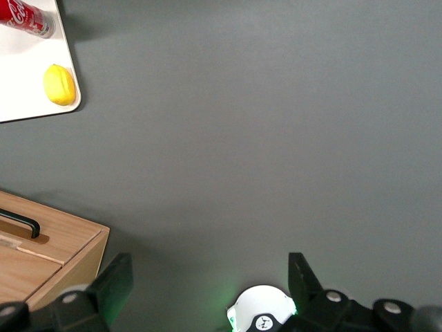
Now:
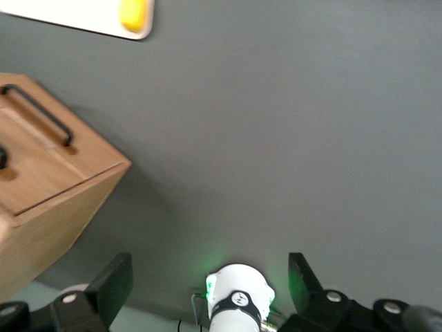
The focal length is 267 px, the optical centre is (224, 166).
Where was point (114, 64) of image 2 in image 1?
[59, 140]
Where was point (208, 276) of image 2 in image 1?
[228, 311]
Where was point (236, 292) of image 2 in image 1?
[258, 317]
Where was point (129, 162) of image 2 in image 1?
[107, 229]
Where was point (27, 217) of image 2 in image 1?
out of view
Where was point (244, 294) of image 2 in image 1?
[266, 316]
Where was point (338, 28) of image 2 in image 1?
[251, 33]
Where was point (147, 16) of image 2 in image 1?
[74, 85]
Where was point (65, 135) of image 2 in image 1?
[31, 227]
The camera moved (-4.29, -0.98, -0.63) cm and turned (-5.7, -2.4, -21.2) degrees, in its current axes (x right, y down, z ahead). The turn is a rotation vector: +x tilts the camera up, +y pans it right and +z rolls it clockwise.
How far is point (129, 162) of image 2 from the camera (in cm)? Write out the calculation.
Match in image 1: (107, 229)
Lens distortion: small
Without the rotation = (107, 229) rotated by (5.7, 2.4, 21.2) degrees = (111, 158)
Shift in x = 111 - 129 = -18 px
Pixels from centre = 111 - 224 = -113 px
Depth = (focal length * move right - pixels from centre * move ahead) / shift = (267 * (-4.29) - (-113) * (-0.63)) / (-18) = (-1145.43 - 71.19) / (-18) = -1216.62 / (-18) = 67.6 cm
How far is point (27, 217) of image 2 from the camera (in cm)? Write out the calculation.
Match in image 1: out of view, so can't triangulate
Depth by eye ~ 38.9 cm
